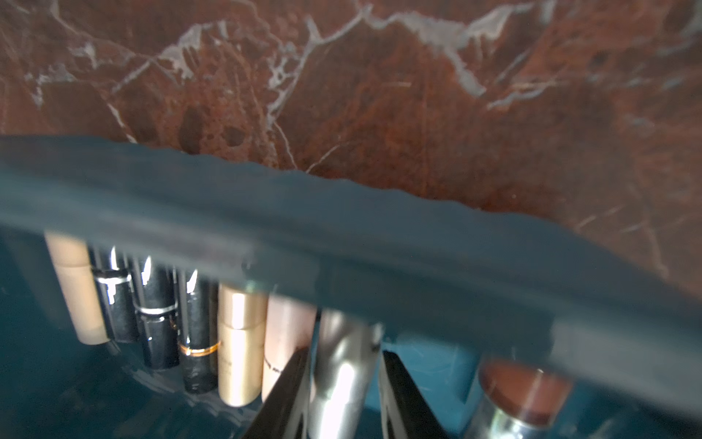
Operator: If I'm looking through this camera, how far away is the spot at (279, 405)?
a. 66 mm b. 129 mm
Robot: a.
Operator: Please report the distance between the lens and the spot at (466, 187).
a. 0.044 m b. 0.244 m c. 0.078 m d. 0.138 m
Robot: c.
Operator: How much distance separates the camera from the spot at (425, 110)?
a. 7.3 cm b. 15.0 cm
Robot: a.
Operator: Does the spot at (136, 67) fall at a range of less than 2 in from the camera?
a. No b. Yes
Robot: a.
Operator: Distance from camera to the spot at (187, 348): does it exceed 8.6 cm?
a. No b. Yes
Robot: b.
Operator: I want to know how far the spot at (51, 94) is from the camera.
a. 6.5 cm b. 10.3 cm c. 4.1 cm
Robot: b.
